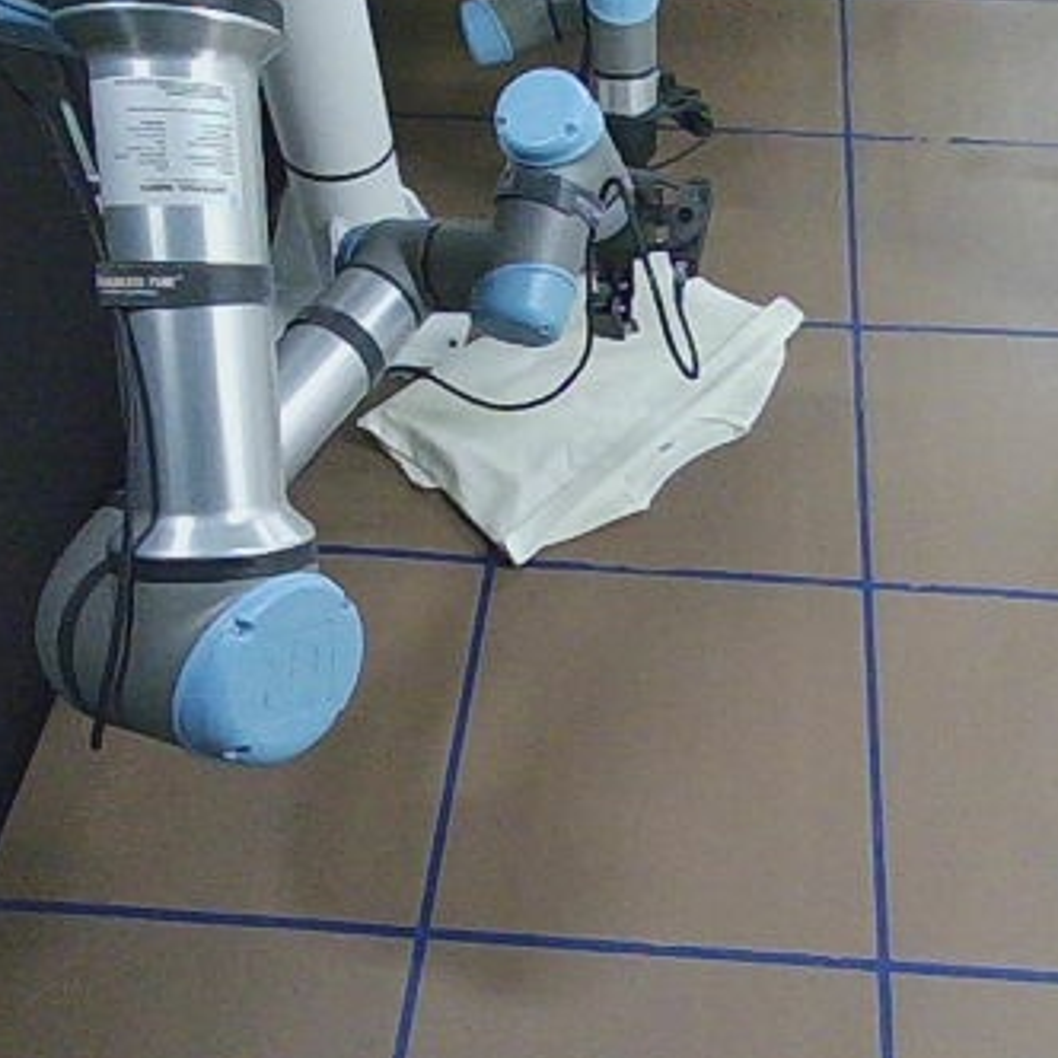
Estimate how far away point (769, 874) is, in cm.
105.4
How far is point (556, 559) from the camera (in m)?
1.251
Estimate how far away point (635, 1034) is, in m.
0.970
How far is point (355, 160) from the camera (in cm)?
126.6
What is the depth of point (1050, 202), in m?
1.610
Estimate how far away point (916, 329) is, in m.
1.458
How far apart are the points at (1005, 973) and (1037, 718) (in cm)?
26.1
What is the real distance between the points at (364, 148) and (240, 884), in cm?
77.0
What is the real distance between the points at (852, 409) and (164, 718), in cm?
92.4
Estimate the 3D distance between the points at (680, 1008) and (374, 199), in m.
0.914
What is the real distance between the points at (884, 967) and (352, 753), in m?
0.523
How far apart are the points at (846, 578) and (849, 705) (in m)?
0.154
